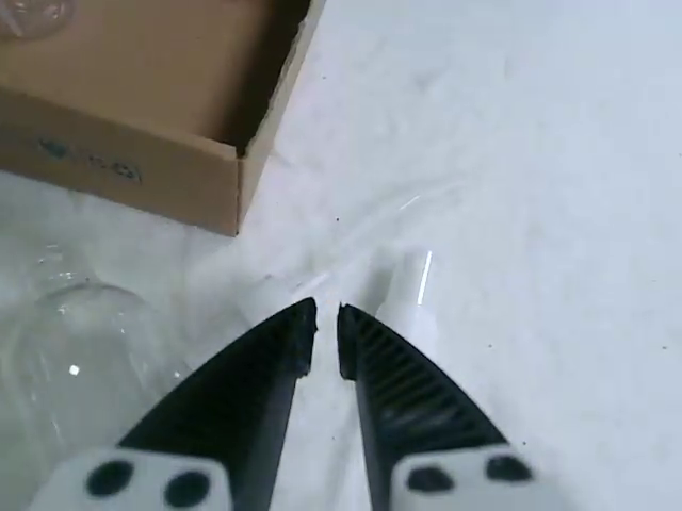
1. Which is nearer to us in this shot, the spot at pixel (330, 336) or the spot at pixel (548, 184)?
the spot at pixel (330, 336)
